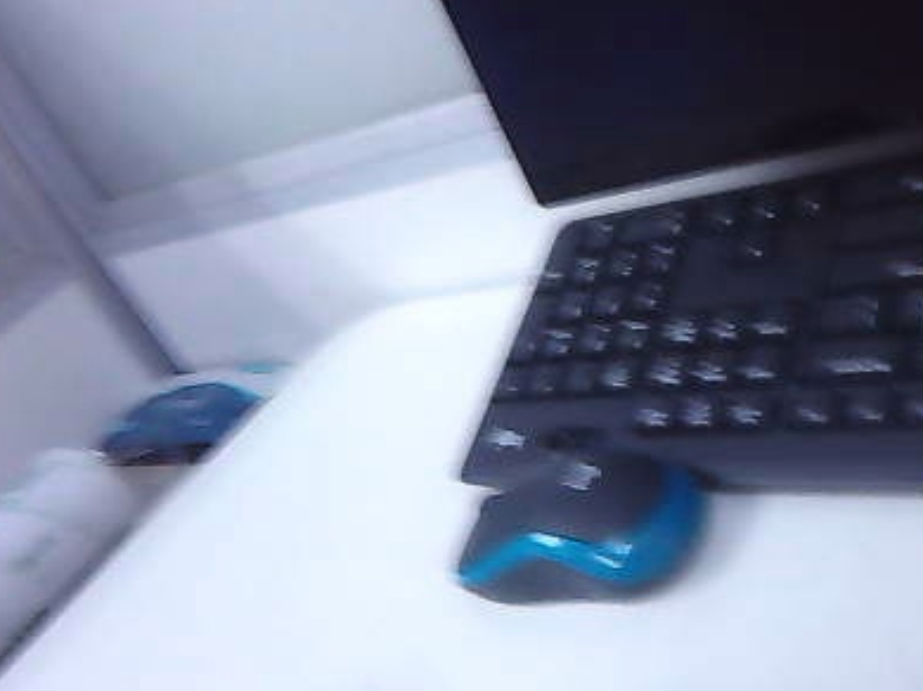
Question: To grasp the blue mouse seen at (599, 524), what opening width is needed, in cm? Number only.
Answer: 4.8

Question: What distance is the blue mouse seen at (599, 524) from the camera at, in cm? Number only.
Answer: 34.8

